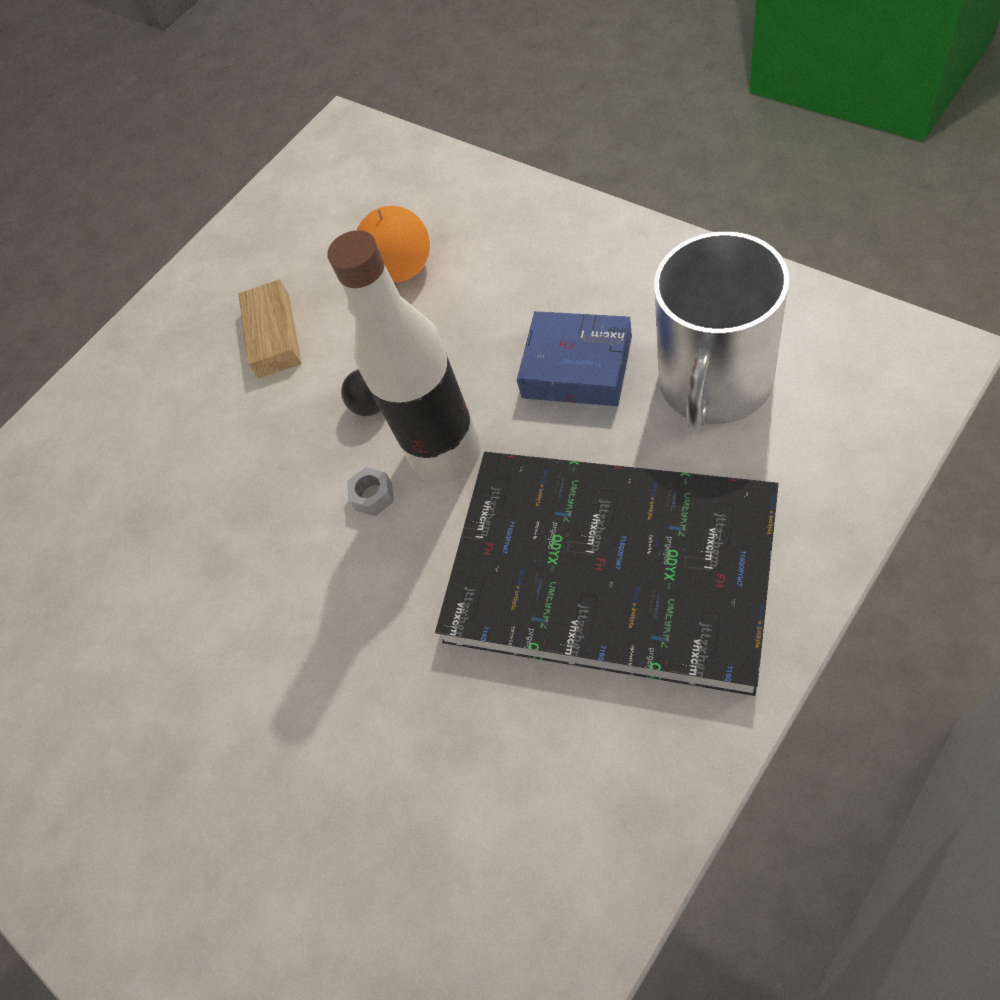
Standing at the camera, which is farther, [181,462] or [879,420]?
[181,462]

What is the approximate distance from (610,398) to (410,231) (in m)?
0.24

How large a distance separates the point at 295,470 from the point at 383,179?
0.34 meters

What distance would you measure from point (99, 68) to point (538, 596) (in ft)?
8.80

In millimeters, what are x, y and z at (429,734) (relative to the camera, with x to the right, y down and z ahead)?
(-49, 163, 610)

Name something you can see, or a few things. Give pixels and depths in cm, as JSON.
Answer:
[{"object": "book", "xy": [615, 570], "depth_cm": 61.8}, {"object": "block", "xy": [269, 329], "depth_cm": 78.9}]

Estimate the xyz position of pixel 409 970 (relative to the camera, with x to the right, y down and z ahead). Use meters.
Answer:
(-0.056, 0.290, 0.543)

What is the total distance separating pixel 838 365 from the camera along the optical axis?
2.260 ft

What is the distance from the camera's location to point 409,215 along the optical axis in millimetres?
777

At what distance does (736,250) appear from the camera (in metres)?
0.64

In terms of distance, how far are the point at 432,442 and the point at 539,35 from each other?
6.627ft

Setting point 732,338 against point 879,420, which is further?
point 879,420

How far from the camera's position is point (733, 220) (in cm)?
187.7

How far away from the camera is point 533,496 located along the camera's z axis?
658mm

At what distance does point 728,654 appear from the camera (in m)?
0.58

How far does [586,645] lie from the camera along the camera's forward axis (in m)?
0.60

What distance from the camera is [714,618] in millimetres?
589

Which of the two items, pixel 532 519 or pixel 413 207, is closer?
pixel 532 519
